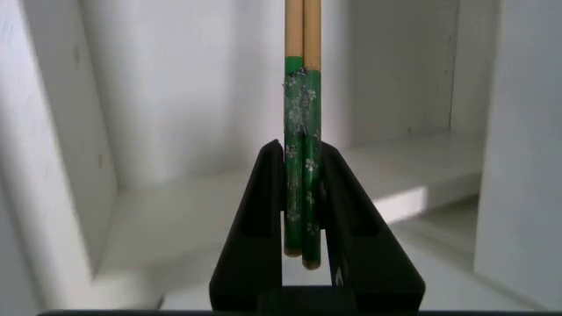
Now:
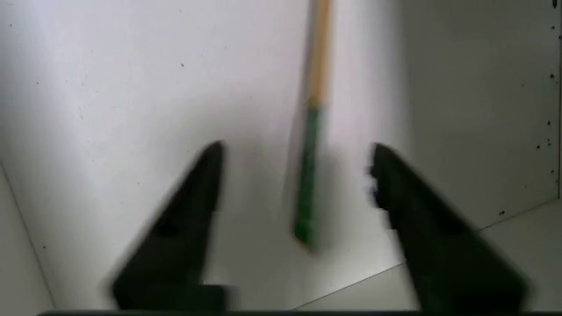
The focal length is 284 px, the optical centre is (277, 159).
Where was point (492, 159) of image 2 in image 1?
[400, 91]
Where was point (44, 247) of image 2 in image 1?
[97, 86]
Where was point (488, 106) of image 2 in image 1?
[399, 52]
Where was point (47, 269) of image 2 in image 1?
[98, 101]
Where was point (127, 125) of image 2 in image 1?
[158, 15]
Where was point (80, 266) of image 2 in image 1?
[118, 105]
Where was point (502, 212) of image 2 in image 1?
[409, 130]
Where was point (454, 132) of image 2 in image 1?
[375, 65]
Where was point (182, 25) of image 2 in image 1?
out of view
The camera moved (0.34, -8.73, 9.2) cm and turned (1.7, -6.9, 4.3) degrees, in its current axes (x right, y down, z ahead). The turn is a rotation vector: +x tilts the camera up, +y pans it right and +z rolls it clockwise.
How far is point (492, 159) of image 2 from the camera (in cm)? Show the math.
Same point in image 1: (400, 91)
Lens distortion: small
With the camera's turn undone = (400, 91) rotated by (-1.7, 6.9, -4.3) degrees = (436, 85)
Disparity in y = 85 - 159 = -74 px
Pixels from centre = 85 - 159 = -74 px
Depth = (focal length * move down - pixels from centre * move ahead) / disparity = (284 * (-8.73) - (-74) * 9.2) / (-74) = (-2479.32 - (-680.8)) / (-74) = -1798.52 / (-74) = 24.3 cm
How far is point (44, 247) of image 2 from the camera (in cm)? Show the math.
Same point in image 1: (97, 86)
Lens distortion: small
With the camera's turn undone = (97, 86) rotated by (-1.7, 6.9, -4.3) degrees = (138, 111)
Disparity in y = 111 - 247 = -136 px
Pixels from centre = 111 - 159 = -48 px
Depth = (focal length * move down - pixels from centre * move ahead) / disparity = (284 * (-8.73) - (-48) * 9.2) / (-136) = (-2479.32 - (-441.6)) / (-136) = -2037.72 / (-136) = 15.0 cm
